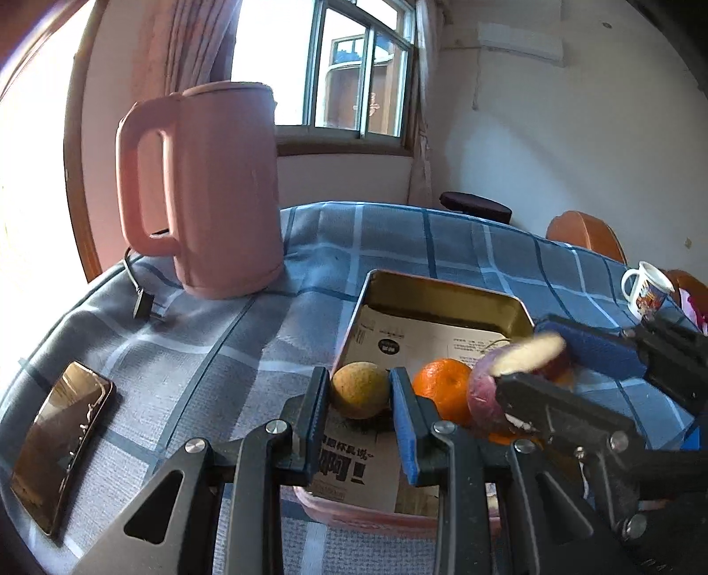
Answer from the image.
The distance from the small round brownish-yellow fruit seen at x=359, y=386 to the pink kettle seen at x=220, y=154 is 24 centimetres.
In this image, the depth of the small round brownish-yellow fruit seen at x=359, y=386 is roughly 11 centimetres.
